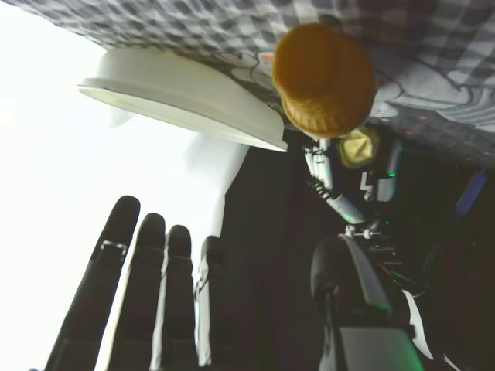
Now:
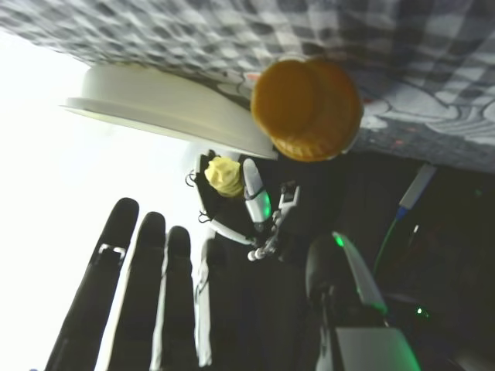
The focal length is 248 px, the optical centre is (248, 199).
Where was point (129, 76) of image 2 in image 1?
[146, 58]
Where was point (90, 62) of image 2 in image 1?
[108, 46]
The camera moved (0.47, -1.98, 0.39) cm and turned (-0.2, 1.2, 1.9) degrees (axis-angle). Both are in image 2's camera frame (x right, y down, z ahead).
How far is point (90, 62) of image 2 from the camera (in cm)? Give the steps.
Same point in image 1: (108, 46)
Lens distortion: too large to triangulate
Depth by eye ~ 27.3 cm
